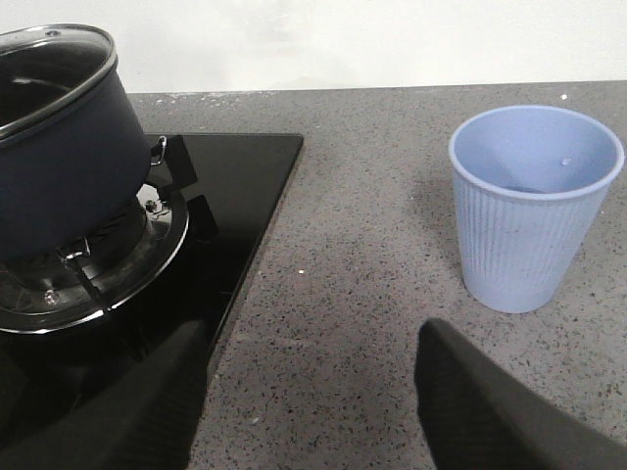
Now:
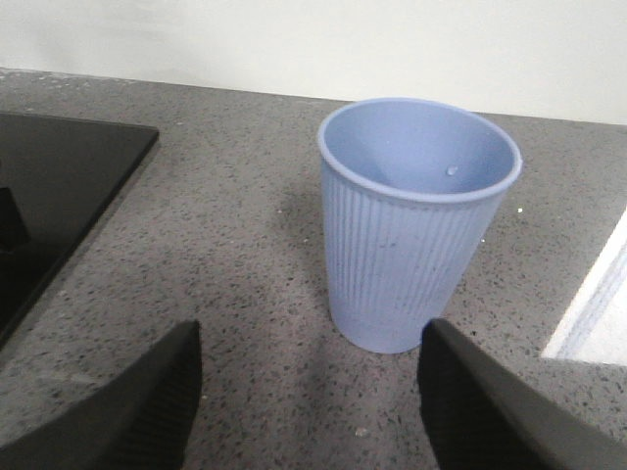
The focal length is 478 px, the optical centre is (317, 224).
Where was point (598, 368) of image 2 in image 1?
out of view
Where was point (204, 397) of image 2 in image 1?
[373, 345]
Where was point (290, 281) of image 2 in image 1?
[427, 257]
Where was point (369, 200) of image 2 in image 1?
[495, 200]
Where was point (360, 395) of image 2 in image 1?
[494, 344]
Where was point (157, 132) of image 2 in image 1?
[302, 138]
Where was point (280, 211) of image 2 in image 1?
[412, 197]
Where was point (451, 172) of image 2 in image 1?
[565, 163]
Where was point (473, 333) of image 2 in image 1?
[592, 294]
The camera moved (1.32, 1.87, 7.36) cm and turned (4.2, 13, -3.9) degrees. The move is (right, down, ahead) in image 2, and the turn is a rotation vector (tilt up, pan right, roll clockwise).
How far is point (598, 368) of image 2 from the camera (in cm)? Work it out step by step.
In image 1: out of view, so can't triangulate
Depth by eye ≈ 24.4 cm
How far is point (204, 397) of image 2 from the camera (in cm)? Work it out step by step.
In image 1: (373, 345)
Lens distortion: small
Corrected for the turn = (373, 345) rotated by (-4.2, -13, 3.9) degrees = (254, 383)
Shift in x = 254 − 204 = 50 px
Pixels from centre = 254 − 317 = -63 px
Depth = (focal length × move right − pixels from centre × move ahead) ÷ shift = (478 × 1.32 − (-63) × 7.36) ÷ 50 = (630.96 − (-463.68)) ÷ 50 = 1094.64 ÷ 50 = 21.9 cm
